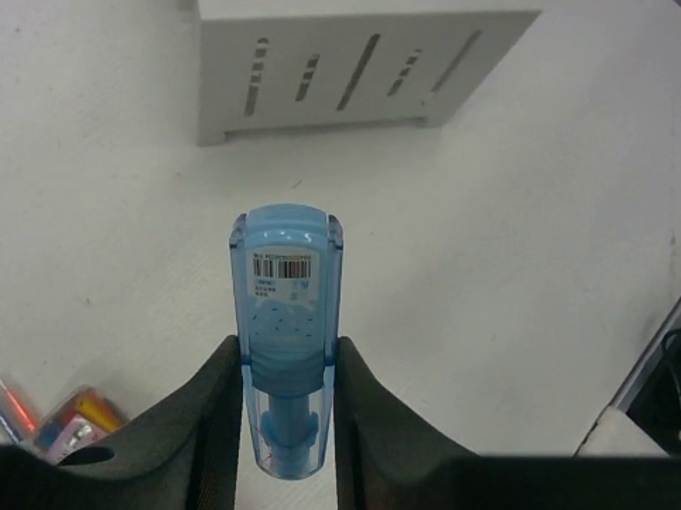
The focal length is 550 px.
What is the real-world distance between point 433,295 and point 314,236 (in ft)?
0.92

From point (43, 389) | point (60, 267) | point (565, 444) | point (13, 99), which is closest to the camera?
point (43, 389)

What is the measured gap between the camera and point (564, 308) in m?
0.42

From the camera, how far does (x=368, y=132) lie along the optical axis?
0.42 metres

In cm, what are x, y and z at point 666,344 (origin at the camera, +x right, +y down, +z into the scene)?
(25.0, 6.9, 42.8)

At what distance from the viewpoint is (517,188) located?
0.44 metres

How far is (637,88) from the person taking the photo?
49.6cm

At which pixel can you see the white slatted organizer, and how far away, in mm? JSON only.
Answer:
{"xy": [344, 47], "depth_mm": 307}

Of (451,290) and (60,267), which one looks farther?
(451,290)

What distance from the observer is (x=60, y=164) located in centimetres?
35.2

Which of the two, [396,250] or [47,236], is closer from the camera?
[47,236]

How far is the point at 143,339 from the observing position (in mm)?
336

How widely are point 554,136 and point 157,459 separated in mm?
453

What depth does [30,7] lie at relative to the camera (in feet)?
1.24

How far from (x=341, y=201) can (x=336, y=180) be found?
0.053ft

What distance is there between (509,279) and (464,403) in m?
0.10

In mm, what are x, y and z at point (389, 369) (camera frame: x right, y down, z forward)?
(33, 77, 371)

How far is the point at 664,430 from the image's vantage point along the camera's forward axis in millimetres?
405
